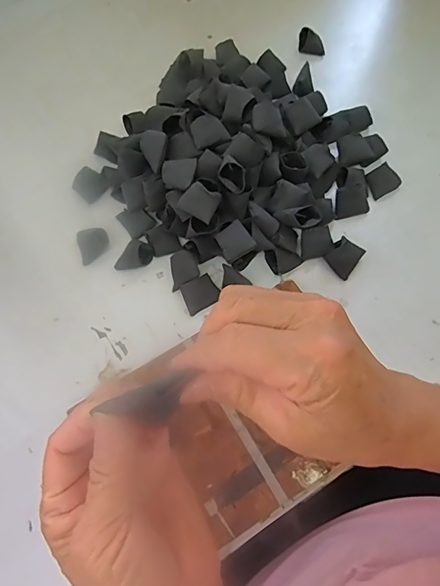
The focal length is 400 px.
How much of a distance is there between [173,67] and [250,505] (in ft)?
1.812

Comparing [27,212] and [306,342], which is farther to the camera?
[27,212]

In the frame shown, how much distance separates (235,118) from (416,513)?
44.2cm

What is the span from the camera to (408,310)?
44.7 cm

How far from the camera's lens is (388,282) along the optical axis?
462mm

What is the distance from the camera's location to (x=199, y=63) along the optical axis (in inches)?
22.25

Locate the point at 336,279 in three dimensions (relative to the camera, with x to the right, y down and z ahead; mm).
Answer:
(132, -15, 455)

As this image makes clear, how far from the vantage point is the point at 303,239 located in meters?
0.461

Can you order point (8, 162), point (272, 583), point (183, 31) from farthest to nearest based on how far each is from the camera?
point (183, 31) → point (8, 162) → point (272, 583)

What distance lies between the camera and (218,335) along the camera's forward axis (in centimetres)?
17.0

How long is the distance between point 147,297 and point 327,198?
25.1 centimetres

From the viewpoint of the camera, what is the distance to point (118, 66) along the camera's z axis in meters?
0.586

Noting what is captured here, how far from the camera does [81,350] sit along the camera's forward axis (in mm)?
431

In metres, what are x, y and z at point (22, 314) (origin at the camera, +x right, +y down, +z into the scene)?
(-0.223, 0.024, 0.446)

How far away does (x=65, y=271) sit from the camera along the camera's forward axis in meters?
0.471

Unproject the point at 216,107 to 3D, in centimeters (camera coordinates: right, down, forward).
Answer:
(-0.5, -24.1, 51.3)

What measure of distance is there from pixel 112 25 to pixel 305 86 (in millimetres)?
329

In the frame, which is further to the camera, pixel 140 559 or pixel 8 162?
pixel 8 162

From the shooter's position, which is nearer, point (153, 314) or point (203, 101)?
point (153, 314)

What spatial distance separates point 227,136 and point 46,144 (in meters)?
0.287

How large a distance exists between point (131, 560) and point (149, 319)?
29.6 centimetres

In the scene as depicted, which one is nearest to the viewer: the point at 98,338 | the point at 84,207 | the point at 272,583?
the point at 272,583

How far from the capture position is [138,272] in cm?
46.5
